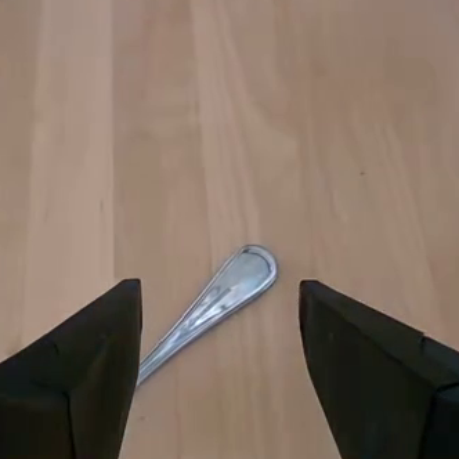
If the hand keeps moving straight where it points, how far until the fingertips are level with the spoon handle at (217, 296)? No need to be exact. 3 inches
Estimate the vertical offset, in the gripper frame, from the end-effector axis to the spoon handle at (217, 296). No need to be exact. down 2 inches
